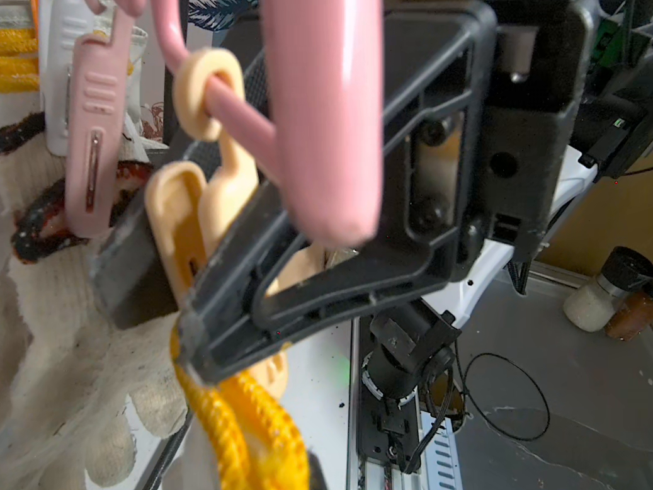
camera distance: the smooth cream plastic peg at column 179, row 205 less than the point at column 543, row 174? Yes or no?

Yes.

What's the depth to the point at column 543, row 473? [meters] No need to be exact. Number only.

0.54

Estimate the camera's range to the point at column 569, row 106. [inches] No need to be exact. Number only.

4

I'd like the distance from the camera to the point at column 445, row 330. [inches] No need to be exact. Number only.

17

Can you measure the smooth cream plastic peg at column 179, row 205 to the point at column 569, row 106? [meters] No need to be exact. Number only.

0.09

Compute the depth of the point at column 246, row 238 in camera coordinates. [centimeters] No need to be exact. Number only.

7

